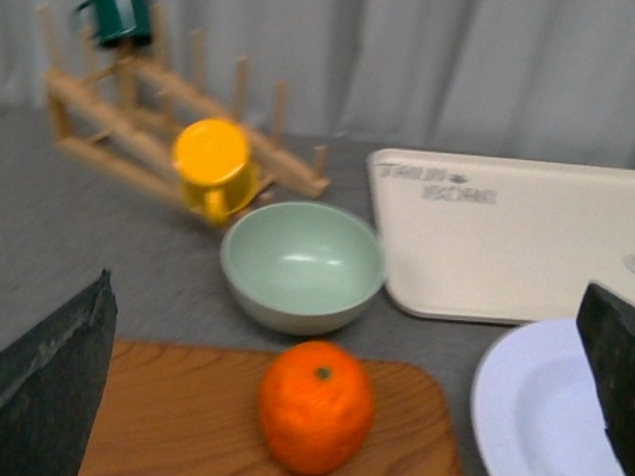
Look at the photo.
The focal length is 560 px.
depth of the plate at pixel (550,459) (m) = 0.39
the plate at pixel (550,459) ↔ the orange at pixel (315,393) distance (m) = 0.19
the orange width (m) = 0.07
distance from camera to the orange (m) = 0.33
